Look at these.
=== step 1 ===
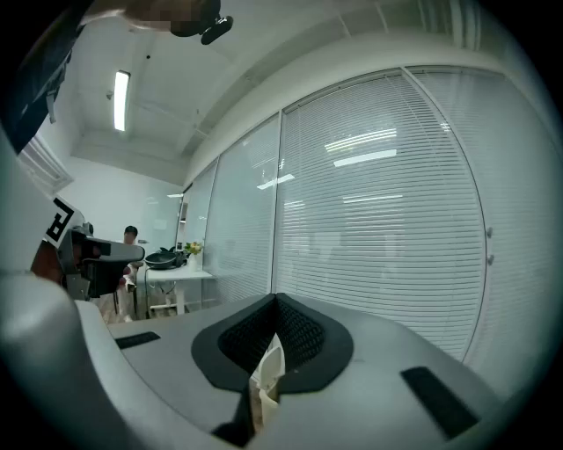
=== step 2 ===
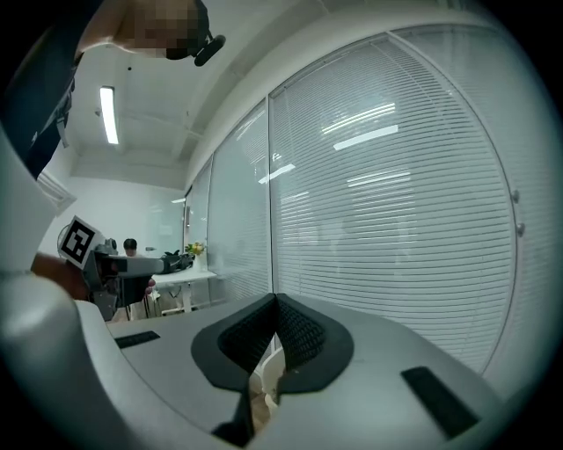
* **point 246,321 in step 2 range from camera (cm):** 6.5
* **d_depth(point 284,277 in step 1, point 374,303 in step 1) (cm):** 23.7
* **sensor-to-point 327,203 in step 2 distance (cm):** 43.6
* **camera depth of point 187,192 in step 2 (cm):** 177.5
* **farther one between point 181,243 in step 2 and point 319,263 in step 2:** point 181,243 in step 2
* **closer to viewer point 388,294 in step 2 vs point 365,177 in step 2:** point 388,294 in step 2
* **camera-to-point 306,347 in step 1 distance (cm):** 6.5
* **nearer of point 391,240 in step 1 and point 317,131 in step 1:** point 391,240 in step 1
